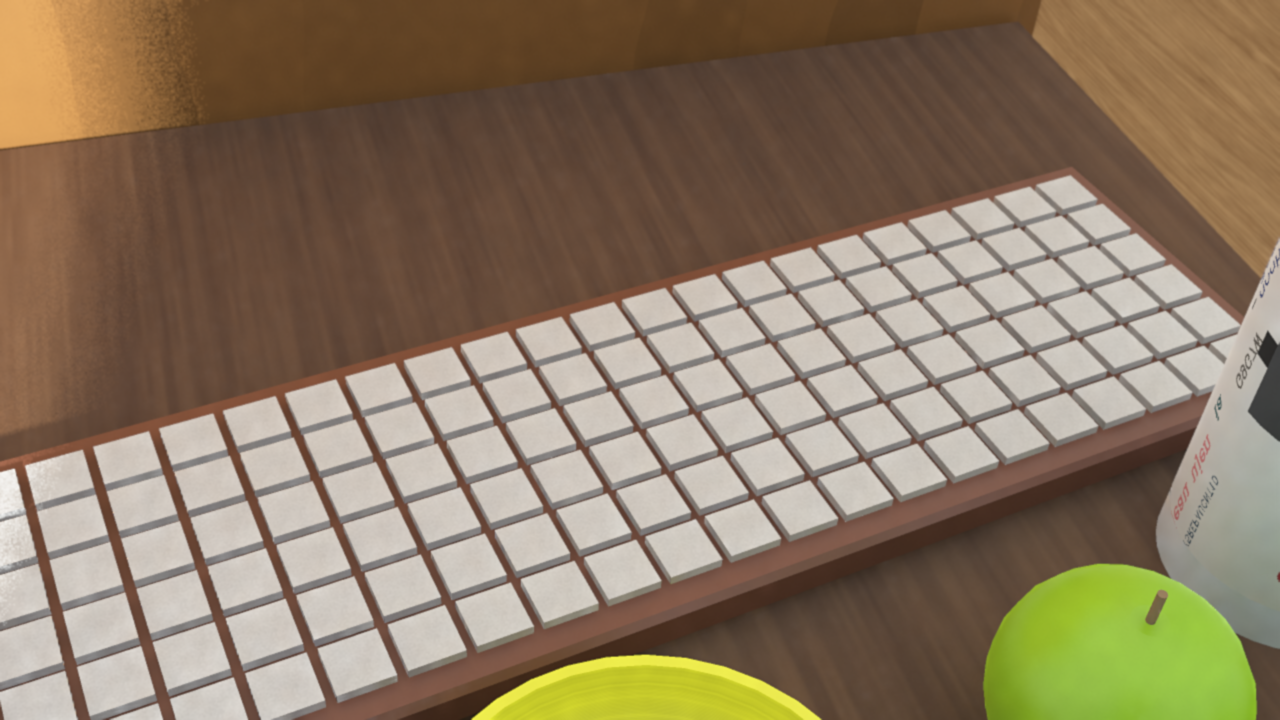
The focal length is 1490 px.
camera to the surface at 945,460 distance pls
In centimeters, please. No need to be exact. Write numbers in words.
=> forty-five centimetres
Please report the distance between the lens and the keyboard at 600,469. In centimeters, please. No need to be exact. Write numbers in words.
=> forty-four centimetres
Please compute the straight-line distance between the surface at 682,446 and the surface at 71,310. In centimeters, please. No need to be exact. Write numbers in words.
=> twenty-two centimetres
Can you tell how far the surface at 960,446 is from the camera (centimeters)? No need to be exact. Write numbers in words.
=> forty-five centimetres
